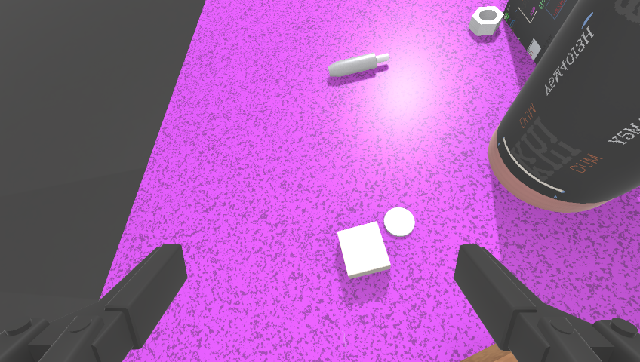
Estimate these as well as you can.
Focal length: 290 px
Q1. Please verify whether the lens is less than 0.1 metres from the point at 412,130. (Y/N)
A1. N

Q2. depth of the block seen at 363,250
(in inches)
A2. That's 6.2 inches.

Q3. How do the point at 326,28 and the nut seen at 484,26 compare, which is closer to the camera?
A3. The nut seen at 484,26, by the look of it.

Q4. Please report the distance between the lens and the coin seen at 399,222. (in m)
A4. About 0.173 metres from the camera.

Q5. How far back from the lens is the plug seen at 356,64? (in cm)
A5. I'd estimate 22.1 centimetres.

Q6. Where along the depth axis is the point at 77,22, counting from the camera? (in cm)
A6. 202.2 centimetres from the camera.

